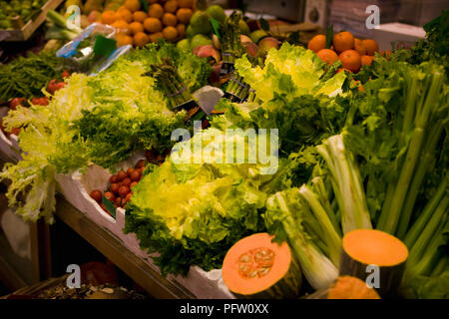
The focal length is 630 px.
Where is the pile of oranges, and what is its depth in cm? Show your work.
Location: (345, 50)
Endpoints: (307, 45), (386, 55)
Size in the image = √((386 - 307)² + (55 - 45)²) = 80 px
Real size ≈ 23.9 cm
Depth = focal length × real size / size in the image = 630 × 23.9 / 80 = 188.2 cm
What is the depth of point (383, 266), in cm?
112.8
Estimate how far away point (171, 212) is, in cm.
133.6
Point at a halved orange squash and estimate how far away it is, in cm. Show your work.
Location: (261, 268)
Endpoints: (224, 259), (301, 279)
Size in the image = √((301 - 224)² + (279 - 259)²) = 80 px
Real size ≈ 15.5 cm
Depth = focal length × real size / size in the image = 630 × 15.5 / 80 = 122.1 cm
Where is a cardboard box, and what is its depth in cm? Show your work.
Location: (397, 35)
Endpoints: (373, 37), (425, 33)
Size in the image = √((425 - 373)² + (37 - 33)²) = 52 px
Real size ≈ 21.2 cm
Depth = focal length × real size / size in the image = 630 × 21.2 / 52 = 256.8 cm
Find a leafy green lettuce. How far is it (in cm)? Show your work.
Location: (199, 202)
Endpoints: (141, 246), (282, 162)
Size in the image = √((282 - 141)² + (246 - 162)²) = 164 px
Real size ≈ 35.0 cm
Depth = focal length × real size / size in the image = 630 × 35.0 / 164 = 134.5 cm
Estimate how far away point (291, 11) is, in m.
3.448
